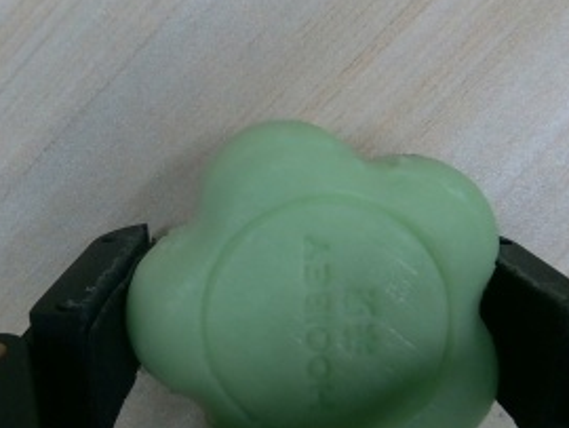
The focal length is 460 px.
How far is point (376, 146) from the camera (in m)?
0.10
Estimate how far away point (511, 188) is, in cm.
10.4
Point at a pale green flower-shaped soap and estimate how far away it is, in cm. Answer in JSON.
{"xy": [304, 296], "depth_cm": 6.9}
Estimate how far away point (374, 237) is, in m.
0.07
